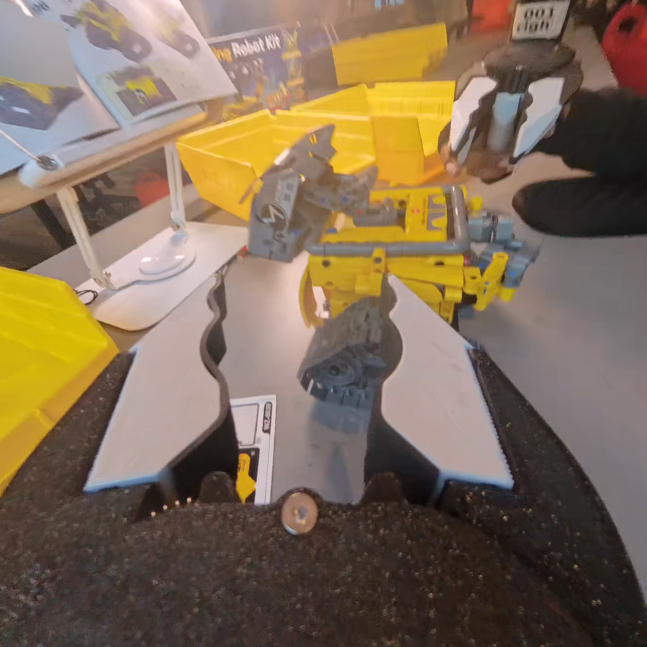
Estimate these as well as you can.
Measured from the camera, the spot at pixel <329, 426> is 23.3 centimeters away.
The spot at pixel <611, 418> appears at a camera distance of 21.7 centimeters.
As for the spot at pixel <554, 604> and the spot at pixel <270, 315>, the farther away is the spot at pixel <270, 315>.
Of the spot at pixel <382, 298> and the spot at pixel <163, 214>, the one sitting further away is the spot at pixel <163, 214>.
